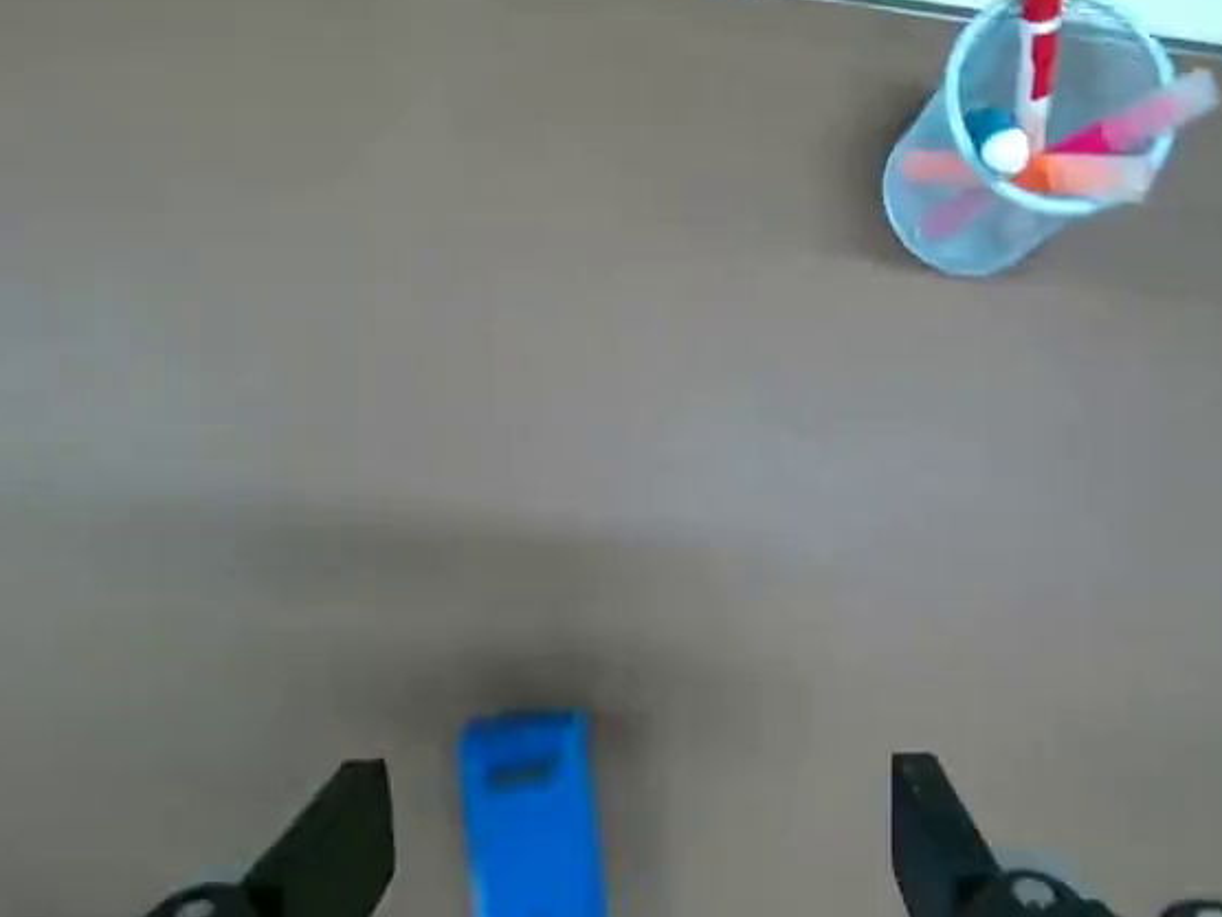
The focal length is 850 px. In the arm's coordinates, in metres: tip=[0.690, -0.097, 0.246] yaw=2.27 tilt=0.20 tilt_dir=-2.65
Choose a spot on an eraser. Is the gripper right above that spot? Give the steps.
Eraser: pixel (532, 843)
Going straight down, the gripper lands at: (658, 624)
Offset right in the picture ≈ -0.053 m
Offset up in the picture ≈ -0.086 m
Picture right, in the arm's axes = (cos(yaw), sin(yaw)) = (cos(2.27), sin(2.27)) = (-0.644, 0.765)
Picture up, in the arm's axes = (-sin(yaw), cos(yaw)) = (-0.765, -0.644)
Move = offset right * picture right + offset up * picture up = -0.053 * (-0.644, 0.765) + (-0.086) * (-0.765, -0.644) = (0.100, 0.015) m
Goal = tip + move = (0.690, -0.097) + (0.100, 0.015) = (0.790, -0.082) m
Distance to move = sqrt(0.100^2 + 0.015^2) = 0.101 m
Lined up (within 0.02 m)? 0.101 >= 0.02, so no
